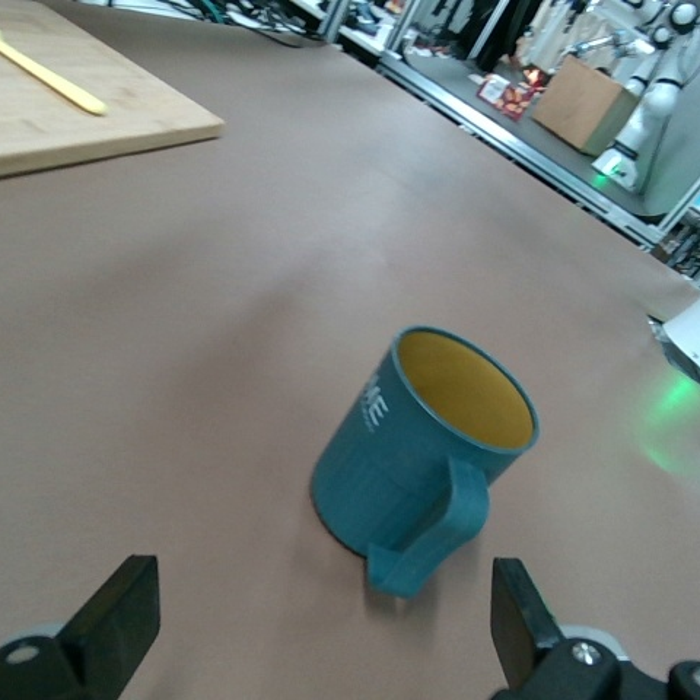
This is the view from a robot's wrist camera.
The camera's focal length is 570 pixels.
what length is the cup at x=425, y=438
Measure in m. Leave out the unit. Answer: 0.119
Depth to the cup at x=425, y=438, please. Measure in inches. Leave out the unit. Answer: 9.3
